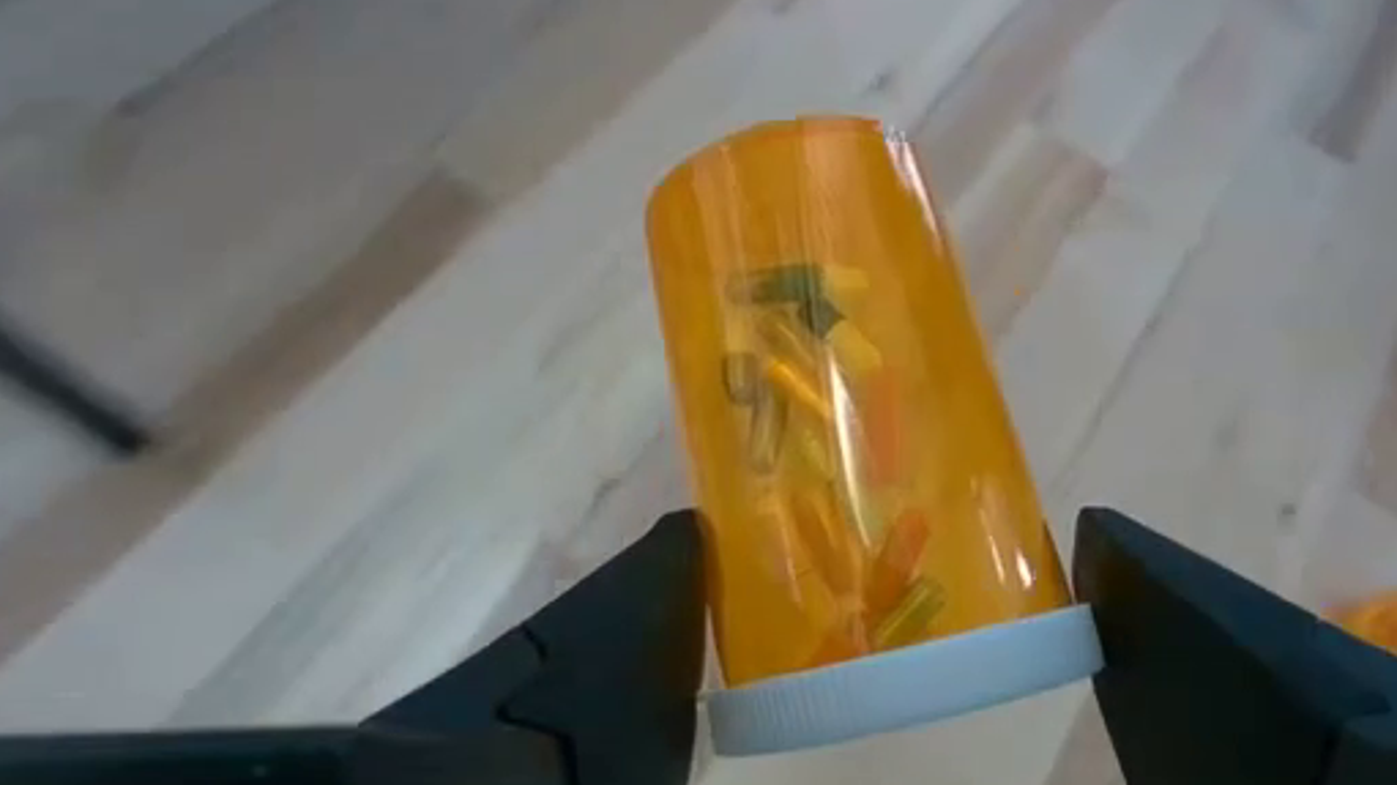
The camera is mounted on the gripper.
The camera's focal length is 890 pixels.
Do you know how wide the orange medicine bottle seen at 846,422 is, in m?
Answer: The orange medicine bottle seen at 846,422 is approximately 0.036 metres in width.
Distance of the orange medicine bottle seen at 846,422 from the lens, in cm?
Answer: The depth of the orange medicine bottle seen at 846,422 is 9.3 centimetres.
